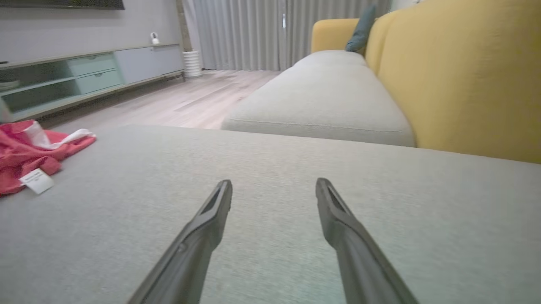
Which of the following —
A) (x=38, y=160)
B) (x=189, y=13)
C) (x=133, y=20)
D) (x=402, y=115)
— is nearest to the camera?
(x=38, y=160)

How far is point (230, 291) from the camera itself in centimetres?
15.8

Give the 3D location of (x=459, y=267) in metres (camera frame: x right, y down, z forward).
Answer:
(0.153, 0.079, 0.162)

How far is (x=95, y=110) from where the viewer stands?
76.19 inches

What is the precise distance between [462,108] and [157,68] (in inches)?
114.86

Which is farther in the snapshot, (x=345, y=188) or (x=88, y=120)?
(x=88, y=120)

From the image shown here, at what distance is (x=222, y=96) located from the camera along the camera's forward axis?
2.163m

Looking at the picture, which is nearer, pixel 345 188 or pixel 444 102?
pixel 345 188

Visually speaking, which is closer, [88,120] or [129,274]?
[129,274]

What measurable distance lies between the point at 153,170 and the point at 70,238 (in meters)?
0.124

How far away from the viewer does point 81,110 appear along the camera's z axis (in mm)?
1970

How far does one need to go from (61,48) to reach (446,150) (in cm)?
288.4

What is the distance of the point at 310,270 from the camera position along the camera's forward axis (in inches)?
6.58

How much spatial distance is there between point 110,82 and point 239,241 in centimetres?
251.1

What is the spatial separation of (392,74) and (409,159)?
0.829 metres

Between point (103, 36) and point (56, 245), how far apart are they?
291.0cm

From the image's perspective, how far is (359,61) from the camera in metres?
1.553

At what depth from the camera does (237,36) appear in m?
3.462

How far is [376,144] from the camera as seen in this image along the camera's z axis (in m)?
0.369

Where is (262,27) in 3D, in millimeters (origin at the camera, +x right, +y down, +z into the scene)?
(-134, -2270, 3304)

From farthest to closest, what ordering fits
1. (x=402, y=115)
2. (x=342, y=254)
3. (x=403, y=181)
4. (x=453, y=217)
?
(x=402, y=115) > (x=403, y=181) > (x=453, y=217) > (x=342, y=254)

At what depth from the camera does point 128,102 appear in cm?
210.9

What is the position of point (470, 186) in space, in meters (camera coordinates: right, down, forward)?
(0.246, 0.021, 0.248)
